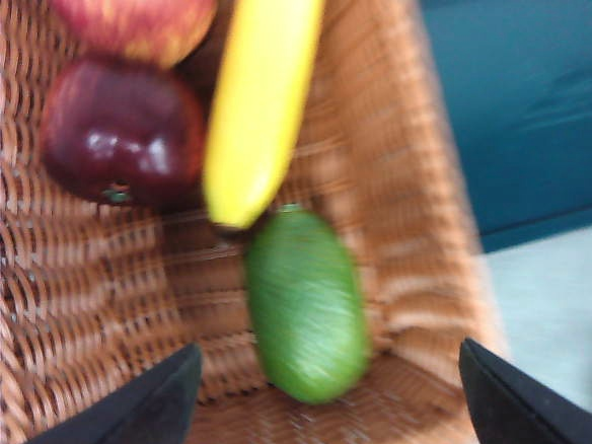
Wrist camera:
Does the direction the gripper faces take it within 39 millimeters of the green avocado?
=> yes
Does the direction the gripper faces take it within 47 millimeters of the basket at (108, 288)?
=> no
In the approach direction, what's the distance between the fingertips and the green avocado (millimetres)? Roughly is fine.
=> 55
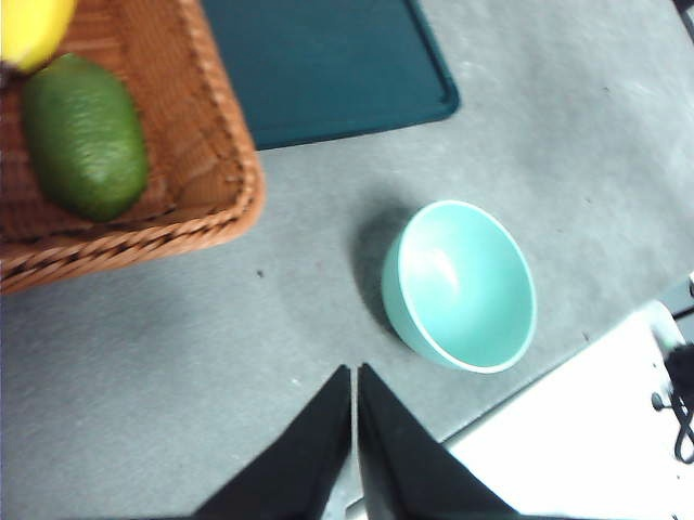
In the approach direction, what's the distance between the fingertips and the teal bowl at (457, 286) (millimetres)? Roughly is fine.
=> 268
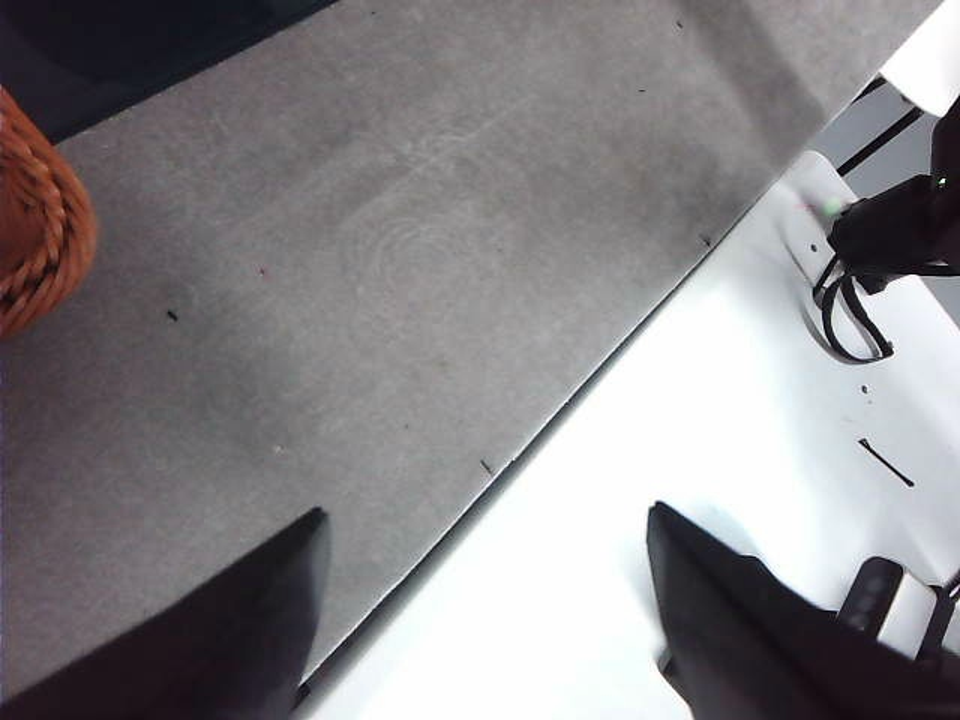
In the approach direction, what's the distance between the fingertips and the basket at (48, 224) (millimetres)? Roughly is fine.
=> 119
